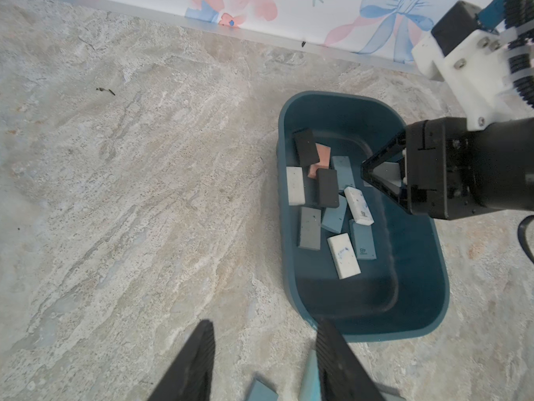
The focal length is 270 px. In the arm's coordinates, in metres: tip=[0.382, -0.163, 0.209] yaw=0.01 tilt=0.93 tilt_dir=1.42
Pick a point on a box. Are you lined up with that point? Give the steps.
Box: pixel (377, 333)
Spot straight below the gripper: (227, 318)
Error right in the picture ≈ 0.123 m
Error up in the picture ≈ -0.011 m
Picture right, in the arm's axes = (cos(yaw), sin(yaw)) = (cos(0.01), sin(0.01)) = (1.000, 0.010)
Picture up, in the arm's axes = (-sin(yaw), cos(yaw)) = (-0.010, 1.000)
Move = error right · picture right + error up · picture up = 0.123 · (1.000, 0.010) + (-0.011) · (-0.010, 1.000) = (0.123, -0.010) m
New position = tip + move = (0.382, -0.163) + (0.123, -0.010) = (0.505, -0.173) m
Distance to move = √(0.123² + (-0.010)²) = 0.123 m
Lined up (within 0.02 m)? 0.123 ≥ 0.02, so no
